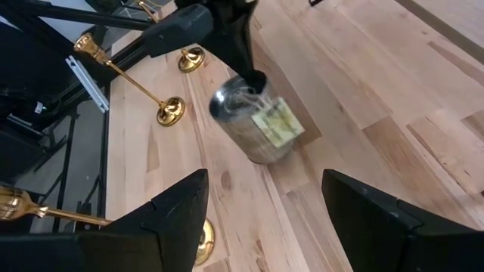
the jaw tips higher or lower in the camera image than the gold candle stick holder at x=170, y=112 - lower
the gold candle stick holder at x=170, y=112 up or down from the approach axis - down
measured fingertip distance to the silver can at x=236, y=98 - 18.2 cm
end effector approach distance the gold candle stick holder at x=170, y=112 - 37.2 cm
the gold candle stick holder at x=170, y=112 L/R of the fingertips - left
